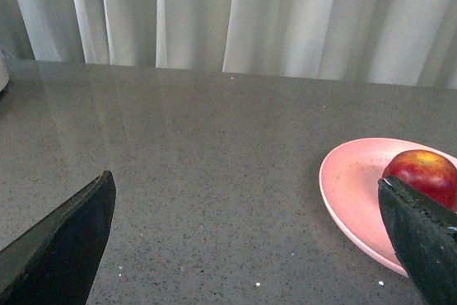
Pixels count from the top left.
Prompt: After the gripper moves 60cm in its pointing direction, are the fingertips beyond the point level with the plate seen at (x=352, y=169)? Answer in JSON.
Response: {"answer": true}

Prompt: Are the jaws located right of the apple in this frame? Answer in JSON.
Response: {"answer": false}

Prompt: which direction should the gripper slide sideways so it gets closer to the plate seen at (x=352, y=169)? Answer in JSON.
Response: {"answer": "right"}

